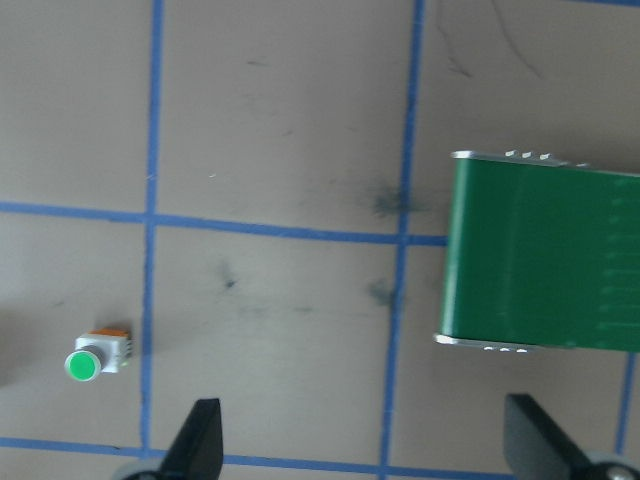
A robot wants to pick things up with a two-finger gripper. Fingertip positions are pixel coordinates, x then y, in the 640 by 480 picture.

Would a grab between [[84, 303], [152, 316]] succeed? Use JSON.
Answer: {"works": false, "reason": "misses"}

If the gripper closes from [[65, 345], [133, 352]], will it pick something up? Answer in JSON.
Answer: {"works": true}

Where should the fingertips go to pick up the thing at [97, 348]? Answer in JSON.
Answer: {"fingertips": [[101, 322], [101, 383]]}

